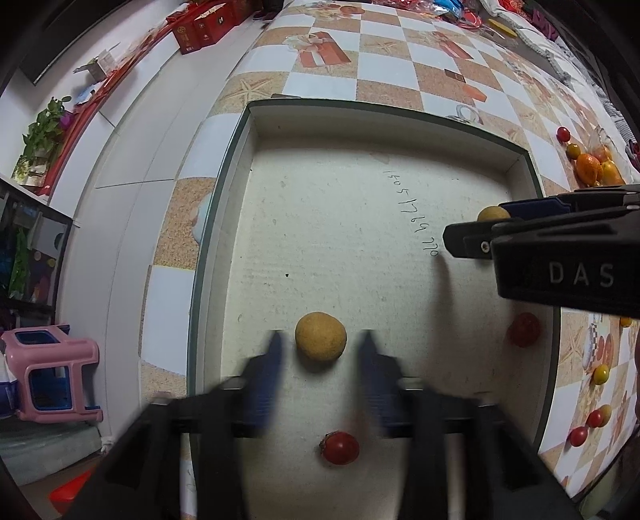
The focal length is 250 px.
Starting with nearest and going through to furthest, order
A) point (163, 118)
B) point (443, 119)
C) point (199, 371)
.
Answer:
point (199, 371), point (443, 119), point (163, 118)

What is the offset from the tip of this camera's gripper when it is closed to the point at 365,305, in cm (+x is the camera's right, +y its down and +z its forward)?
(2.3, -1.7, 0.1)

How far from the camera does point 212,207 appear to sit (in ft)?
0.368

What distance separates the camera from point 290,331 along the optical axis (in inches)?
5.09

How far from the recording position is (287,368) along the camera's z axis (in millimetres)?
125

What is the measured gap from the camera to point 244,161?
13.9 cm

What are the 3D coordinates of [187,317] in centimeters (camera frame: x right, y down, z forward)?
(-8.2, 2.7, 13.2)

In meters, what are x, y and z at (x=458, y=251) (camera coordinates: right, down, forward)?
(0.073, -0.011, 0.118)

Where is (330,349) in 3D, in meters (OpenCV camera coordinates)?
(0.004, 0.034, 0.107)

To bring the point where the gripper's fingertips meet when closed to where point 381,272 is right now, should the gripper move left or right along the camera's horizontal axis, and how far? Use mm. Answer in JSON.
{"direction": "right", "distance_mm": 33}

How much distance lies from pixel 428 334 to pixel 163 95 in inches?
64.47

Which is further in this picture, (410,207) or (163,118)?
(163,118)

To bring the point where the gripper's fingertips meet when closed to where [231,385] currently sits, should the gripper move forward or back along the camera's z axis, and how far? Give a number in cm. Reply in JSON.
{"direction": "back", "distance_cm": 5.7}

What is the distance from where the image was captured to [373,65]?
0.595 feet

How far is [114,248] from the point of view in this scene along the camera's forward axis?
29.45 inches

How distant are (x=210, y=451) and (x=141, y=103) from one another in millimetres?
1727

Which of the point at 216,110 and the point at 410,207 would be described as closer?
the point at 410,207

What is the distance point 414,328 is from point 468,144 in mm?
134

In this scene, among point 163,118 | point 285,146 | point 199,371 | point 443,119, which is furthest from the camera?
point 163,118

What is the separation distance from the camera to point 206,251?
10.9cm

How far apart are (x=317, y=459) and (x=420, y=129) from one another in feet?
0.711

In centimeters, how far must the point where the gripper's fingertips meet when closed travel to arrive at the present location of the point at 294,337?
1.5

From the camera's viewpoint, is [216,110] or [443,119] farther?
[216,110]

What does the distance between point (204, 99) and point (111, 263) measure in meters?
0.879

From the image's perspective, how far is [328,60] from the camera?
0.594 feet

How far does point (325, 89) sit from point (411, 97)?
7.8 centimetres

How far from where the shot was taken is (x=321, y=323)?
110 millimetres
